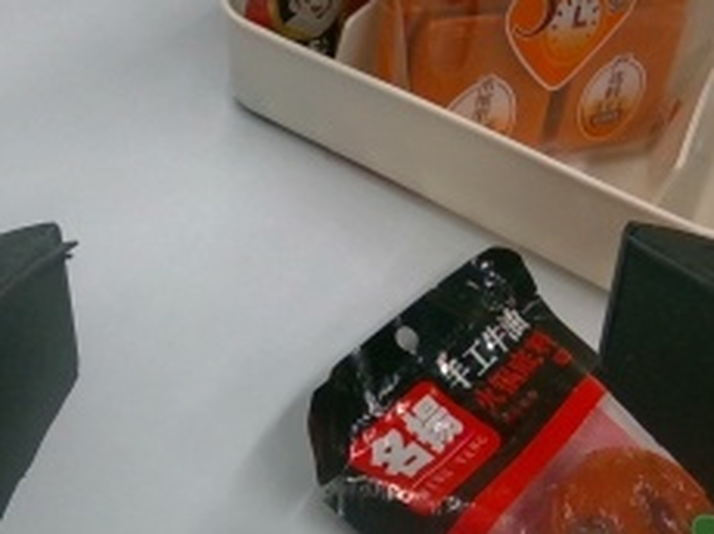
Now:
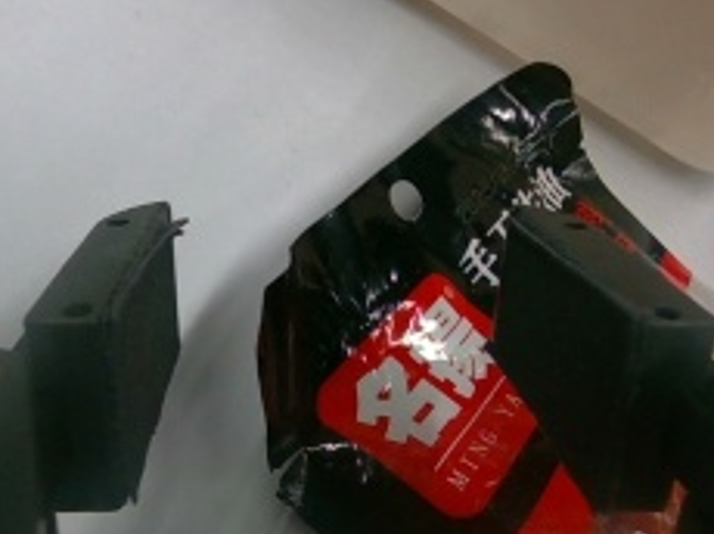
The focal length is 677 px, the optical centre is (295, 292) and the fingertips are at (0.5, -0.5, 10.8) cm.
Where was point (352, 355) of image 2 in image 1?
[369, 428]
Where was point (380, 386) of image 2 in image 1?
[385, 445]
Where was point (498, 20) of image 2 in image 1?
[481, 214]
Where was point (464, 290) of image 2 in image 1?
[444, 390]
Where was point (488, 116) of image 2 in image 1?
[467, 280]
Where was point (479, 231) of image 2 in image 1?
[457, 354]
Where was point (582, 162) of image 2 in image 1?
[537, 304]
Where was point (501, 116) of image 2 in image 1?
[475, 280]
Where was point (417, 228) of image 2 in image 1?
[413, 354]
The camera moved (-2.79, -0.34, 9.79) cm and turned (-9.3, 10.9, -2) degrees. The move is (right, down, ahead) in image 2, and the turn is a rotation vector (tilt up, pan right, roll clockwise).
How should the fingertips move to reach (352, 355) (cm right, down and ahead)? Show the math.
Match in image 1: (369, 428)
Lens distortion: small
Corrected for the turn = (369, 428) rotated by (9.3, -10.9, 2) degrees = (237, 316)
Disparity in x = 237 - 352 = -115 px
Pixels from centre = 237 - 295 = -58 px
Depth = (focal length × move right - pixels from centre × move ahead) / disparity = (677 × (-2.79) - (-58) × 9.79) / (-115) = (-1888.83 - (-567.82)) / (-115) = -1321.01 / (-115) = 11.5 cm
Right of the camera = (x - centre x) × depth / focal length = (352 - 295) × 11.5 / 677 = 1.0 cm
Down from the camera = (y - centre y) × depth / focal length = (355 - 292) × 11.5 / 677 = 1.1 cm
Offset = (right, down, depth) - fingertips = (1.0, 1.1, 11.5) - (0.5, -0.5, 10.8) = (0.5, 1.6, 0.7) cm
Would the fingertips close on that exact spot? maybe
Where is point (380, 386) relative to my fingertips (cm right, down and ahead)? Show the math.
Match in image 1: (385, 445)
Lens distortion: small
Corrected for the turn = (385, 445) rotated by (9.3, -10.9, 2) degrees = (251, 332)
Disparity in x = 251 - 380 = -129 px
Pixels from centre = 251 - 295 = -44 px
Depth = (focal length × move right - pixels from centre × move ahead) / disparity = (677 × (-2.79) - (-44) × 9.79) / (-129) = (-1888.83 - (-430.76)) / (-129) = -1458.07 / (-129) = 11.3 cm
Right of the camera = (x - centre x) × depth / focal length = (380 - 295) × 11.3 / 677 = 1.4 cm
Down from the camera = (y - centre y) × depth / focal length = (386 - 292) × 11.3 / 677 = 1.6 cm
Offset = (right, down, depth) - fingertips = (1.4, 1.6, 11.3) - (0.5, -0.5, 10.8) = (0.9, 2.1, 0.5) cm
Would the fingertips close on that exact spot? no
